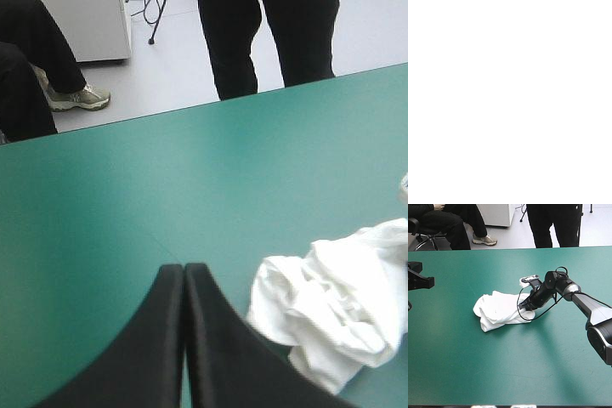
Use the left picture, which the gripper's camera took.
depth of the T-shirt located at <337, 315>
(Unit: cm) 41.8 centimetres
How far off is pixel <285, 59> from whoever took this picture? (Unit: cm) 123.0 centimetres
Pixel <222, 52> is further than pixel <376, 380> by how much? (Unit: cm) 76.8 centimetres
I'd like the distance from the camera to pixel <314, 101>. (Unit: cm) 75.1 centimetres
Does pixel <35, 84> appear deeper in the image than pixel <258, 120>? yep
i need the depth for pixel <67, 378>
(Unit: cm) 48.0 centimetres
